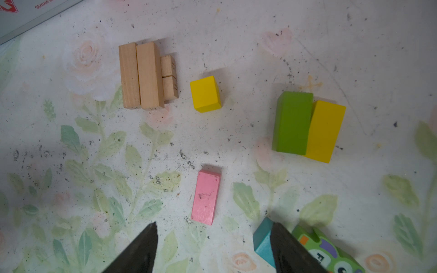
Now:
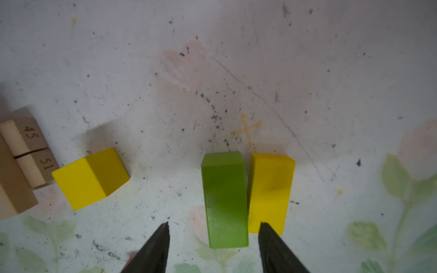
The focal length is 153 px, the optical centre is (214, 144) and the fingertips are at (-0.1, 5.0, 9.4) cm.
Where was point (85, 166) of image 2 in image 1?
[212, 80]
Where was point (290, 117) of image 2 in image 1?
[343, 83]
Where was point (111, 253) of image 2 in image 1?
[190, 162]
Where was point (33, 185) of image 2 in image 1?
[165, 96]
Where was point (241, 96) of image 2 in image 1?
[310, 64]
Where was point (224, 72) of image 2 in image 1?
[302, 48]
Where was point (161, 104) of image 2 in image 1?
[256, 62]
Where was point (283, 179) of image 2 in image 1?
[335, 118]
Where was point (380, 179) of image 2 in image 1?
[414, 141]
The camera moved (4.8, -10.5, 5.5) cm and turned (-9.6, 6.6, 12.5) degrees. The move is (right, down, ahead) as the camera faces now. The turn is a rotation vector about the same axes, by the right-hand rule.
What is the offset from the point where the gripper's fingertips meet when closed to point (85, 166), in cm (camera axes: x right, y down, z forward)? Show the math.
Same point in image 1: (212, 80)
Lens distortion: small
With the camera's turn undone = (212, 80) rotated by (9.6, -6.6, -12.5) degrees = (175, 51)
Disparity in y = 51 - 166 = -115 px
Pixels from centre = 51 - 144 = -93 px
Depth = (focal length * move down - pixels from centre * move ahead) / disparity = (153 * (-10.5) - (-93) * 5.5) / (-115) = (-1606.5 - (-511.5)) / (-115) = -1095 / (-115) = 9.5 cm
Right of the camera = (x - centre x) * depth / focal length = (85 - 214) * 9.5 / 153 = -8.0 cm
Down from the camera = (y - centre y) * depth / focal length = (166 - 144) * 9.5 / 153 = 1.4 cm
From the fingertips = (right, down, depth) - fingertips = (-8.0, 1.4, 9.5) - (-0.1, 5.0, 9.4) = (-7.9, -3.6, 0.1) cm
Between the fingers? no
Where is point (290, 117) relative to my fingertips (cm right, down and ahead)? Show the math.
Same point in image 1: (343, 83)
Lens distortion: small
With the camera's turn undone = (343, 83) rotated by (9.6, -6.6, -12.5) degrees = (307, 32)
Disparity in y = 32 - 117 = -85 px
Pixels from centre = 32 - 144 = -112 px
Depth = (focal length * move down - pixels from centre * move ahead) / disparity = (153 * (-10.5) - (-112) * 5.5) / (-85) = (-1606.5 - (-616)) / (-85) = -990.5 / (-85) = 11.7 cm
Right of the camera ≈ 5.8 cm
Down from the camera ≈ -1.9 cm
From the fingertips = (right, down, depth) - fingertips = (5.8, -1.9, 11.7) - (-0.1, 5.0, 9.4) = (5.9, -6.9, 2.3) cm
Between the fingers? no
